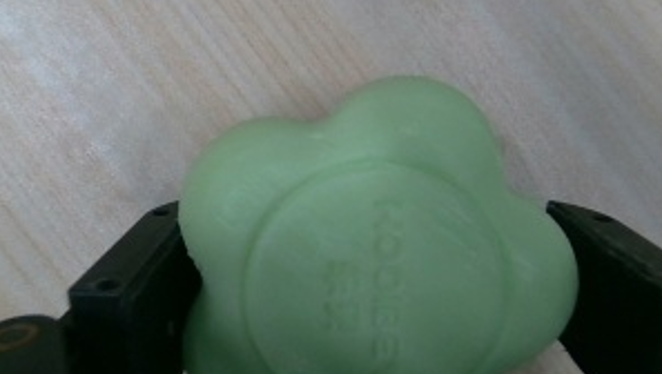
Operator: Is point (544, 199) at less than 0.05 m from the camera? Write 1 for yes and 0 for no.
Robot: 0
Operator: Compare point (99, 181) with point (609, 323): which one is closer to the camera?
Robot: Point (609, 323)
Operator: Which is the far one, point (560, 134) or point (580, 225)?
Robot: Point (560, 134)
